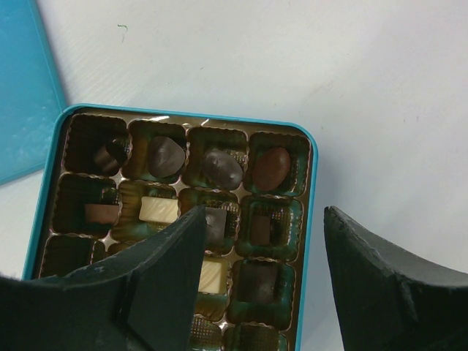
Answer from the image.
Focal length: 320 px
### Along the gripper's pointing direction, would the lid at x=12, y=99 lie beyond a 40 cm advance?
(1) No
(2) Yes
(1)

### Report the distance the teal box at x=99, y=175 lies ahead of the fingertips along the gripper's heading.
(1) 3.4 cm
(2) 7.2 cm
(2)

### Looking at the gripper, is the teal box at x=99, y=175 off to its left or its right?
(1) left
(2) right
(1)

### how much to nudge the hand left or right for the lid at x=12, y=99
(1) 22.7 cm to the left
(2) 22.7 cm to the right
(1)

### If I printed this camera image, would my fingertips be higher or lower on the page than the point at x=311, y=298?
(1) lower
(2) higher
(2)

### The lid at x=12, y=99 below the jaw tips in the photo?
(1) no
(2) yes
(1)

